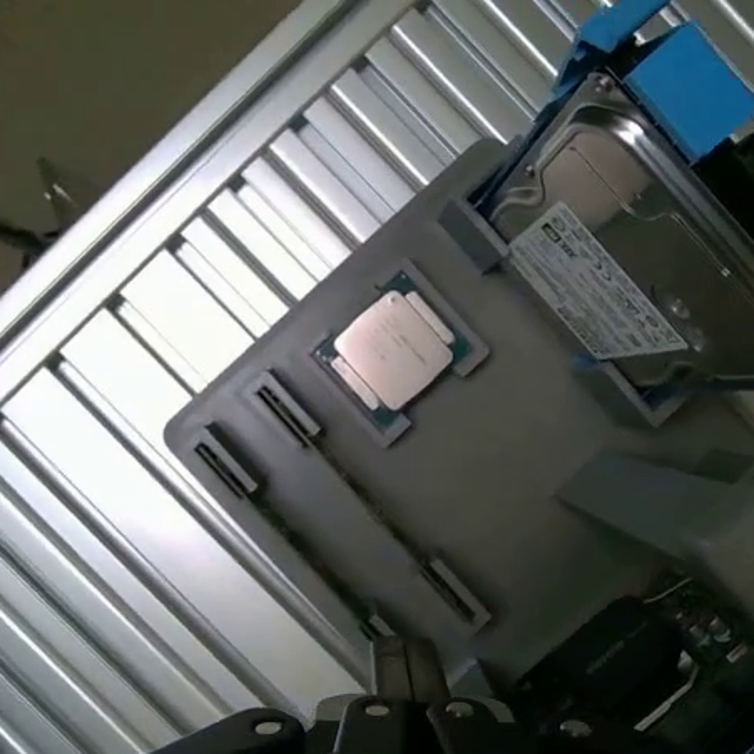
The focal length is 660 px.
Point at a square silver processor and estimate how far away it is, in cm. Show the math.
Position in the image: (395, 351)
Edge pixels: (350, 388), (434, 315)
Apparent span = √((434 − 350)² + (388 − 315)²) = 111 px
Real span ≈ 4.9 cm
Depth = focal length × real span ÷ apparent span = 660 × 4.9 ÷ 111 = 29.1 cm
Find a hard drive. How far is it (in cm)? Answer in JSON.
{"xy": [666, 291], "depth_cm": 19.2}
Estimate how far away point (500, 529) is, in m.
0.30
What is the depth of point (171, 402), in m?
0.31
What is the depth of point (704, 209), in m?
0.15
